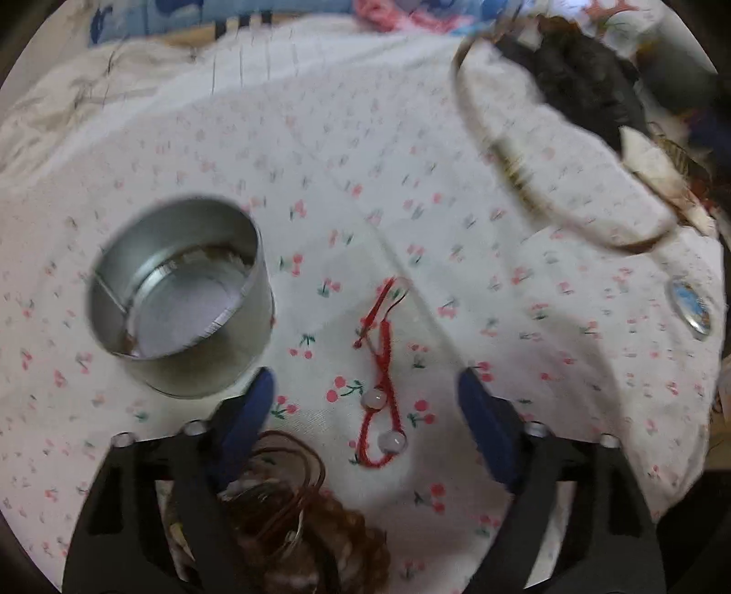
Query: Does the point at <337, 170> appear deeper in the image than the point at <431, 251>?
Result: yes
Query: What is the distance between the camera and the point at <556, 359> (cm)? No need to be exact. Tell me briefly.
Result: Depth: 14cm.
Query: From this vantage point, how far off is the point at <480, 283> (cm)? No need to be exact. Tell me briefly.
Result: Depth: 18cm.
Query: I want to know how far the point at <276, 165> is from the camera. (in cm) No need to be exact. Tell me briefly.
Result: Looks like 22cm.
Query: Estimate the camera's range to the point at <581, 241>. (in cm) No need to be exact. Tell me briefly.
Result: Estimated at 21cm.
